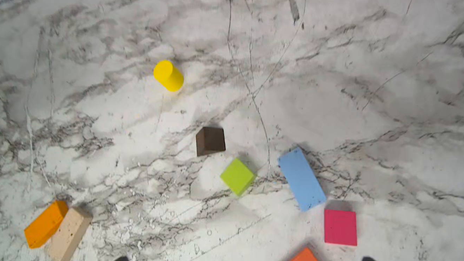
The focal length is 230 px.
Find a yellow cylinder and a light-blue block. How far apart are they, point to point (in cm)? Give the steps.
Yellow cylinder: pixel (168, 74), depth ≈ 31.3 cm
Light-blue block: pixel (294, 165), depth ≈ 25.8 cm
Difference in the image plane ≈ 19.0 cm
Depth difference = 31.3 − 25.8 = 5.5 cm
Total distance = √(difference in the image plane² + depth difference²) = √(19.0² + 5.5²) = 19.8 cm
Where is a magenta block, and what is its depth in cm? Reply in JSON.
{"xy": [340, 220], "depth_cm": 23.3}
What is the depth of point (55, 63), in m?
0.418
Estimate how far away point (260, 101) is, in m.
0.305
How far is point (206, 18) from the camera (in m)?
0.364
